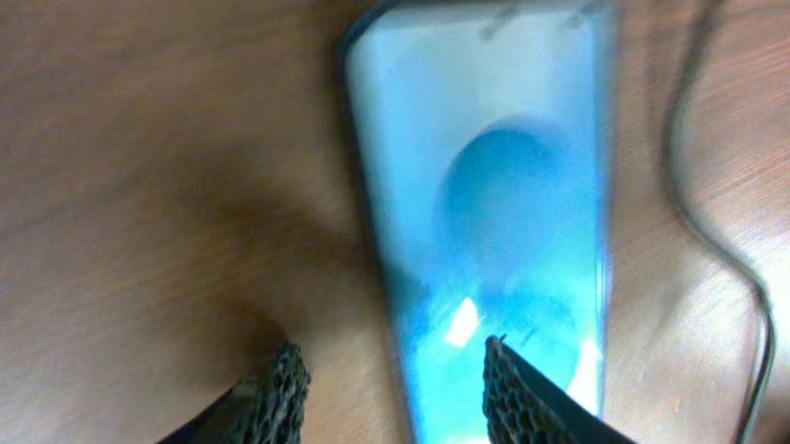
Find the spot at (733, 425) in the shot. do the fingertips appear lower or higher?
Higher
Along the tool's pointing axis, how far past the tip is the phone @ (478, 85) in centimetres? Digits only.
3.0
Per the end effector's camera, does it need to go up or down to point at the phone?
up
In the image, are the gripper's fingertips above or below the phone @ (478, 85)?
Below
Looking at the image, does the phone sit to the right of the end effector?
Yes
